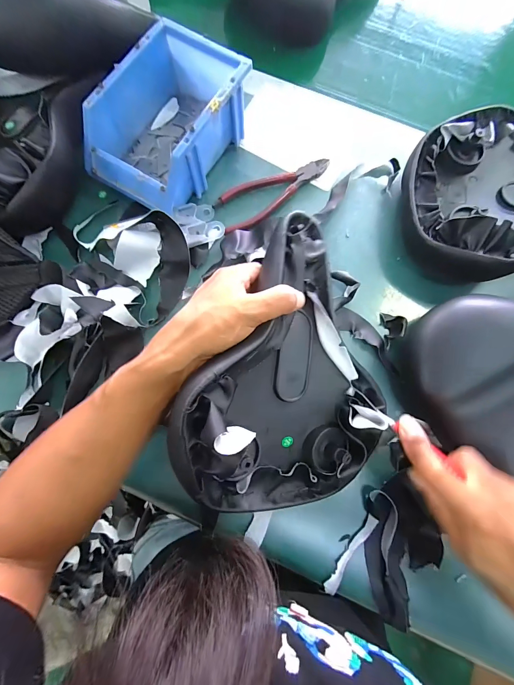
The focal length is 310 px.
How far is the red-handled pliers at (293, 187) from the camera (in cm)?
37.2
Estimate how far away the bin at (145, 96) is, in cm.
35.0
